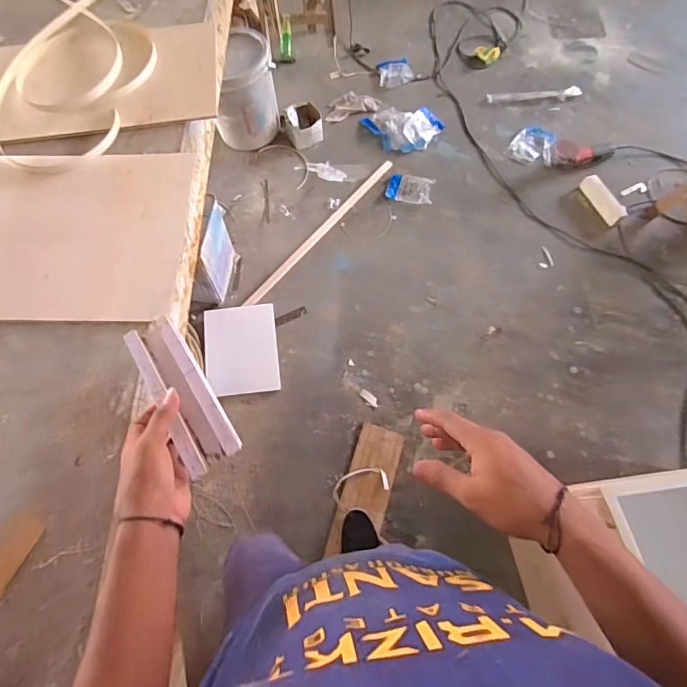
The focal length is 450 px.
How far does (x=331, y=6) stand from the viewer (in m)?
2.115

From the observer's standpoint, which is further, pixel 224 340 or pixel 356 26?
pixel 356 26

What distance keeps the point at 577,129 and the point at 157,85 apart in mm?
1801

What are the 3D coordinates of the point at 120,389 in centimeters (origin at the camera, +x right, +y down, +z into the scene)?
(-33.5, 6.7, 64.3)

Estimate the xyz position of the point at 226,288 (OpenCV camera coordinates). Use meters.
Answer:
(-0.428, -0.206, 1.554)

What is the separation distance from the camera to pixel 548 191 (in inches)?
70.31

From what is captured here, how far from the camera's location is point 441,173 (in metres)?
1.814

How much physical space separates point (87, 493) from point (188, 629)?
0.856 metres

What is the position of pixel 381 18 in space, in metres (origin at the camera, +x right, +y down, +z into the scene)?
(0.191, -1.668, 2.102)

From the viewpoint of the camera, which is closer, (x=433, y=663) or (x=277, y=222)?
(x=433, y=663)

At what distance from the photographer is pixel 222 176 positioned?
5.696ft

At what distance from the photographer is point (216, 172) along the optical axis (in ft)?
5.727

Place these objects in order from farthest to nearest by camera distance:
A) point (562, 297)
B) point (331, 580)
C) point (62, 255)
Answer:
point (562, 297)
point (62, 255)
point (331, 580)

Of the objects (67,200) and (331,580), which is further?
(67,200)

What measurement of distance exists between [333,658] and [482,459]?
0.658ft

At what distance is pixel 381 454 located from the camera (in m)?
1.423

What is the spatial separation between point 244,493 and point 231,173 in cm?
122.2

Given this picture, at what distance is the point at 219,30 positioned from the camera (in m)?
1.085

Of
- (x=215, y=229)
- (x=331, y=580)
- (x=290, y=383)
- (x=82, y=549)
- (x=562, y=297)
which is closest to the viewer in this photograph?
(x=331, y=580)

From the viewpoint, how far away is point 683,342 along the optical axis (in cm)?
158.2

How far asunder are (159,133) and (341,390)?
3.092 feet

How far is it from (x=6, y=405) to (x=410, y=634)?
64.0cm

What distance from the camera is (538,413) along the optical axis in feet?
4.925
